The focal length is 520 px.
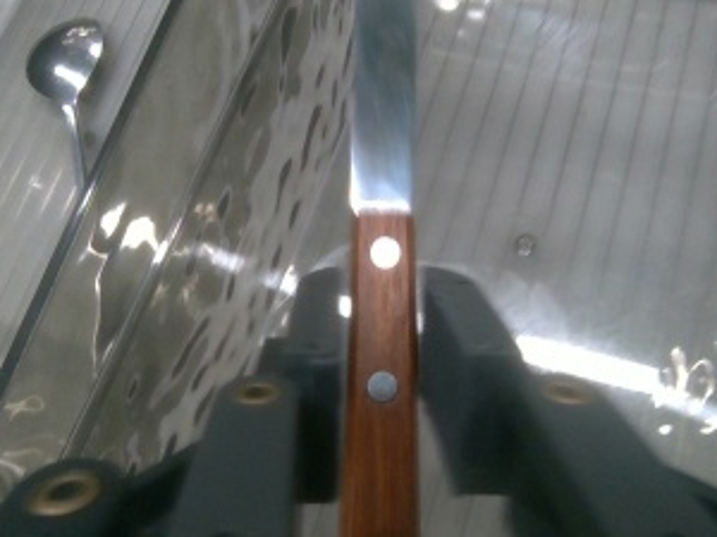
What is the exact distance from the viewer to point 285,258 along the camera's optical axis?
0.175 m

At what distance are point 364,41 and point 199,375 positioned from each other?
0.090 m

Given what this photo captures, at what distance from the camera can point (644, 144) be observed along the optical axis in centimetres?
18.5

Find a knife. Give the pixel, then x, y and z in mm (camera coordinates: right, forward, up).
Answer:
(381,299), at (4, 85, -5)

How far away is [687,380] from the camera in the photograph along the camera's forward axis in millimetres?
159

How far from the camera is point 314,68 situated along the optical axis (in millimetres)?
157

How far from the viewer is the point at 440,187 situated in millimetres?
187

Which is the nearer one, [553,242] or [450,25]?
[553,242]

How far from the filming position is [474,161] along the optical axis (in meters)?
0.189

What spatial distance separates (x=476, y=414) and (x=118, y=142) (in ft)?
0.329

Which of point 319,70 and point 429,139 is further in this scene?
point 429,139

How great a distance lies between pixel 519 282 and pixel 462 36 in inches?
4.02

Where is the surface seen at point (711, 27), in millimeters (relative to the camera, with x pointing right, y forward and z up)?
(129, 196, 88)

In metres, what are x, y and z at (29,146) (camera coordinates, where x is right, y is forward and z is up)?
(-0.141, 0.216, 0.053)

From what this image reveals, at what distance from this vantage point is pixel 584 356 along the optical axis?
0.540ft

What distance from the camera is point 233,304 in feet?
0.484

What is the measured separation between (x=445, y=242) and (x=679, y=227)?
0.075 meters

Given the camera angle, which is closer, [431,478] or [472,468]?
[472,468]
